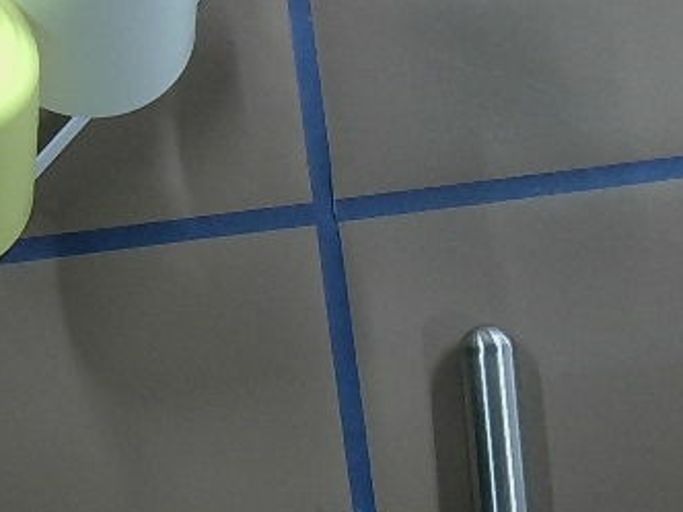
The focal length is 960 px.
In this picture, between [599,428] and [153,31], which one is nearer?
[153,31]

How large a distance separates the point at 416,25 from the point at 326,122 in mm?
57

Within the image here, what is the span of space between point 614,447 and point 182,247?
0.203m

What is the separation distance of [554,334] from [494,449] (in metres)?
0.058

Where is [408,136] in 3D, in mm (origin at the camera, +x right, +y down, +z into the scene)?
(29, -51, 414)

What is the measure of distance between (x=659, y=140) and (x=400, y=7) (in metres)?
0.126

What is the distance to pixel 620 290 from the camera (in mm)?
414

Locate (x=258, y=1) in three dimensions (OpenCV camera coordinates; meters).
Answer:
(-0.036, -0.109, 0.415)

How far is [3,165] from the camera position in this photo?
280 mm

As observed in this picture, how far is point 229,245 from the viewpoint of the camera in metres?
0.407

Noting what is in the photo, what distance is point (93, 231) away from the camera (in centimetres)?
40.4

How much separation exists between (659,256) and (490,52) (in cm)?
11.4

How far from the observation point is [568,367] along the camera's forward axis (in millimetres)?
411

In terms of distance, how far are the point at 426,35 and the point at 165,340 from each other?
0.172 m

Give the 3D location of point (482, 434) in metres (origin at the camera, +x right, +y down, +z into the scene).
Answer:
(0.058, 0.074, 0.391)

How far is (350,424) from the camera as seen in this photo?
1.325ft

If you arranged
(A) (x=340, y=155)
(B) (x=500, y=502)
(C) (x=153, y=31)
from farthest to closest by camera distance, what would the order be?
(A) (x=340, y=155) → (B) (x=500, y=502) → (C) (x=153, y=31)

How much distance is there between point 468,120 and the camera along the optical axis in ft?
1.365

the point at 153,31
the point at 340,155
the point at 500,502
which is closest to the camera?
the point at 153,31

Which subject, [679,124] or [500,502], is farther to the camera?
[679,124]

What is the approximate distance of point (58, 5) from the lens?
271 mm

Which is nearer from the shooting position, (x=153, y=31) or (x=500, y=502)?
(x=153, y=31)

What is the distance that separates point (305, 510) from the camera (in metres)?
0.400
